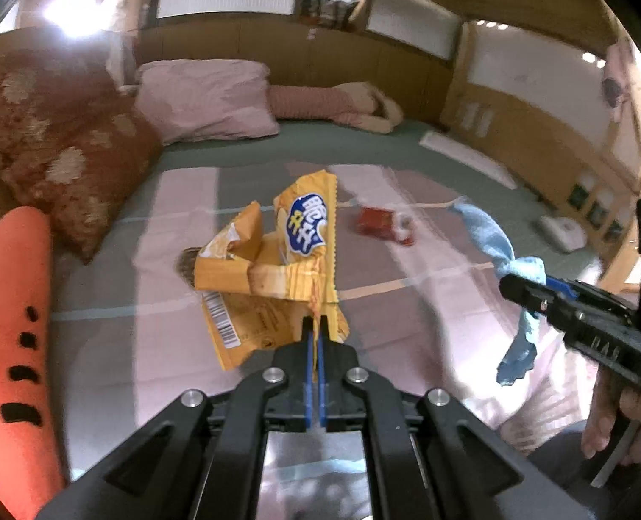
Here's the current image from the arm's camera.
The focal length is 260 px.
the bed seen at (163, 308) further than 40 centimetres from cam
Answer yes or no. No
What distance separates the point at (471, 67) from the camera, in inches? 46.7 inches
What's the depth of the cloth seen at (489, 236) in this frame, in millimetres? 159 millimetres
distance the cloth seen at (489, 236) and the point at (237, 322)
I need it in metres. 0.182 metres
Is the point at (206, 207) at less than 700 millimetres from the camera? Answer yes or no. Yes
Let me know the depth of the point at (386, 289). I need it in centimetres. 35.7 centimetres
